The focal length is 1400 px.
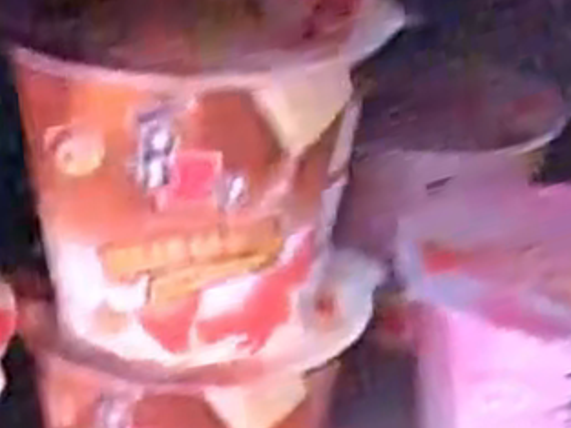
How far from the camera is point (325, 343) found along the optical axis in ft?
1.257

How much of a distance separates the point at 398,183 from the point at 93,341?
6.64 inches

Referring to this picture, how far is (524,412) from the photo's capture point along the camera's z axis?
0.412 metres

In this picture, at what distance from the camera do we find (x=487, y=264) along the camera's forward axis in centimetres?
44.3

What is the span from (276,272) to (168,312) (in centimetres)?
3.0

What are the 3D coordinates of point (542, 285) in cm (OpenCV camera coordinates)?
(7.7, 2.2, 42.8)

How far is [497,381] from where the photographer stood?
410 millimetres

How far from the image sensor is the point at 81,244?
1.181 ft

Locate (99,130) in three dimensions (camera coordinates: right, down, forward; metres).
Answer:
(-0.045, -0.021, 0.339)

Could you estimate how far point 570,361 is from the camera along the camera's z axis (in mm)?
396

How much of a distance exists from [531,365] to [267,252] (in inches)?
3.57

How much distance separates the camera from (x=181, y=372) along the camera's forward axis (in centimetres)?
36.8

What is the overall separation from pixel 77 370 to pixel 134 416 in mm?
20

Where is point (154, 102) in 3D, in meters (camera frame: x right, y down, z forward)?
(-0.031, -0.026, 0.326)

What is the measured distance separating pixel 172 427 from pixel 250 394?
0.023 metres

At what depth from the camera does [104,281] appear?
1.186 feet

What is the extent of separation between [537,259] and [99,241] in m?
0.153

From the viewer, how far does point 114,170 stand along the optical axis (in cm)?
34.4
